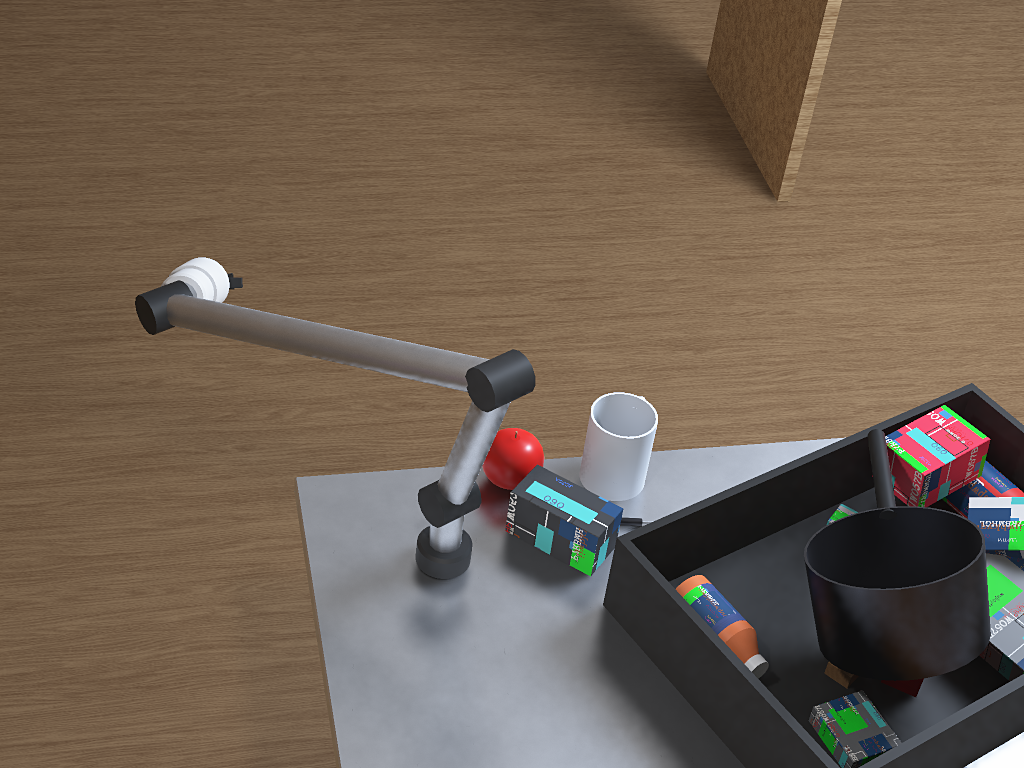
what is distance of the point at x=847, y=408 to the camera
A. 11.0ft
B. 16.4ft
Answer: A
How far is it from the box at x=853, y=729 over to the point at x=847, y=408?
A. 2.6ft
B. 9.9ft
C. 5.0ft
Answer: C
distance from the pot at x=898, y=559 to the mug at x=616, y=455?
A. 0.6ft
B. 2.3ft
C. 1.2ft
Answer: C
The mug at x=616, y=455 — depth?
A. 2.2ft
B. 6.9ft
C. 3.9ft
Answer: B
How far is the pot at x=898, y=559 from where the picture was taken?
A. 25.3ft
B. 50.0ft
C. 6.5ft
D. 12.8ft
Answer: C
